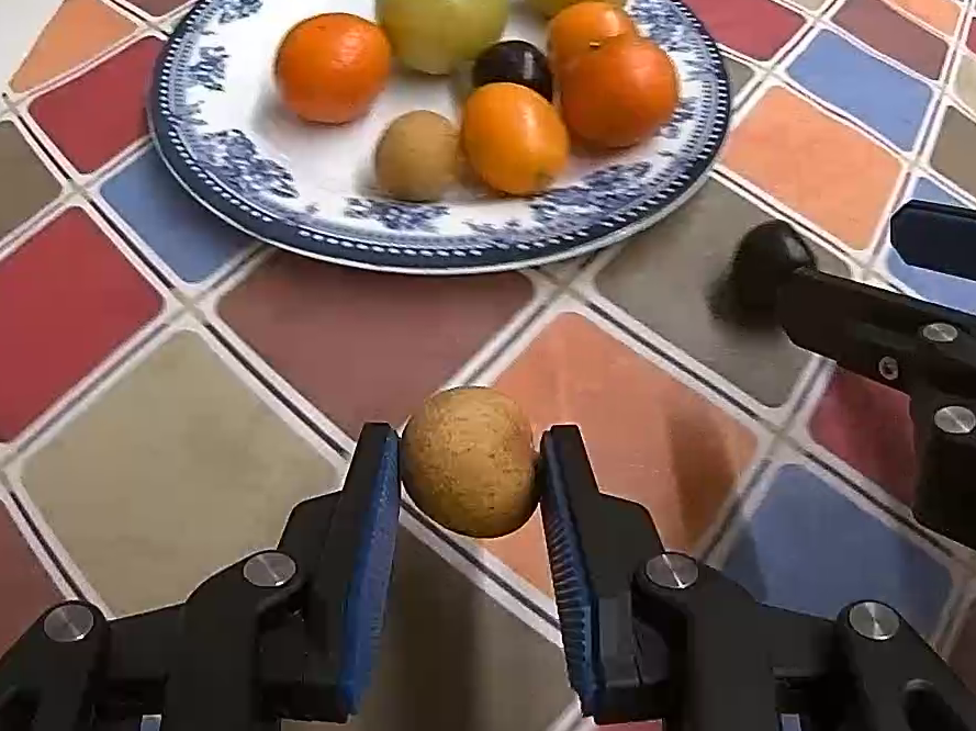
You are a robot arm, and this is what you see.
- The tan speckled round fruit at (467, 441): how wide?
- 2.2 cm
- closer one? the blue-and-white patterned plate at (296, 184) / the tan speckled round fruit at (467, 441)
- The tan speckled round fruit
